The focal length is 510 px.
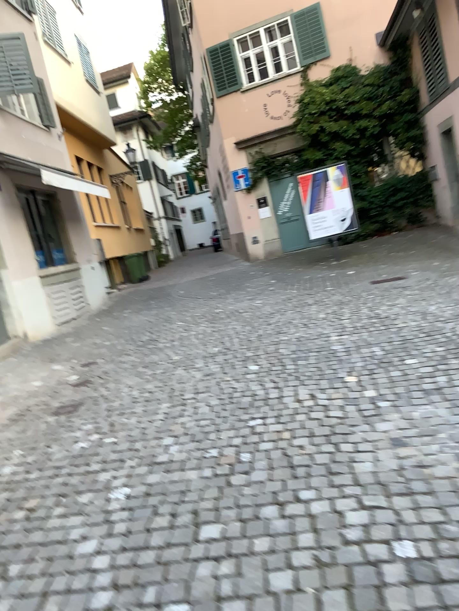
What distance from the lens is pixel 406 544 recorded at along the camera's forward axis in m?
1.96

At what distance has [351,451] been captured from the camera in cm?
274

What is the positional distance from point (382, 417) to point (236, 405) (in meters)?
1.07

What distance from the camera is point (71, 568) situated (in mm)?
2193

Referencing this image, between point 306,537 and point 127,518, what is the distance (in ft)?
3.01

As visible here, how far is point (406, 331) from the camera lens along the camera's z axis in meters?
4.70

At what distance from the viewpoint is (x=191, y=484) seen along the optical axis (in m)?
2.70

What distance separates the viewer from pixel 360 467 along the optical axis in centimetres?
256

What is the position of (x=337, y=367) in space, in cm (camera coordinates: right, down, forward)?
(88, 56, 412)

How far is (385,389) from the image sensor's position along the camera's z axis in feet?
11.5

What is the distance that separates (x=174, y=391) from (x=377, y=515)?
239cm

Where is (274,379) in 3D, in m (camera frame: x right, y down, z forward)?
(0.38, 0.65, 4.11)

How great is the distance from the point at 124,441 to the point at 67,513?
0.77 m

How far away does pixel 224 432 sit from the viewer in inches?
129

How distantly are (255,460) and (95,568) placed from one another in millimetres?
1006

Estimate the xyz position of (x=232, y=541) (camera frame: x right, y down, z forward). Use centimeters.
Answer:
(2, 104, 216)

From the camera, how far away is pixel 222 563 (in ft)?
6.70
